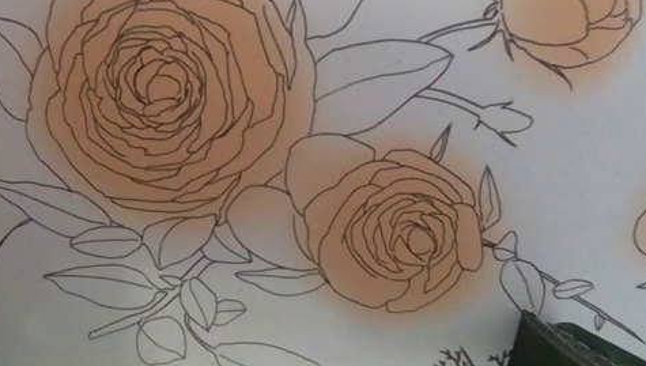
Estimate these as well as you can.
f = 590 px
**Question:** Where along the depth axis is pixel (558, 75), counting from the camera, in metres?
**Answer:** 0.09 metres

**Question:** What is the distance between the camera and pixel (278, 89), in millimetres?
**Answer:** 83 millimetres

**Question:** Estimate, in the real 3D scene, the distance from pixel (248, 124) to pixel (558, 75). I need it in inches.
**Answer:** 2 inches

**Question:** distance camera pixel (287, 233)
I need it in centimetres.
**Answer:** 9 centimetres

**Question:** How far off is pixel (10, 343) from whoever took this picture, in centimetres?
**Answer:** 9 centimetres

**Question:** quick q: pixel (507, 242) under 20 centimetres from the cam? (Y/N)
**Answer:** Y

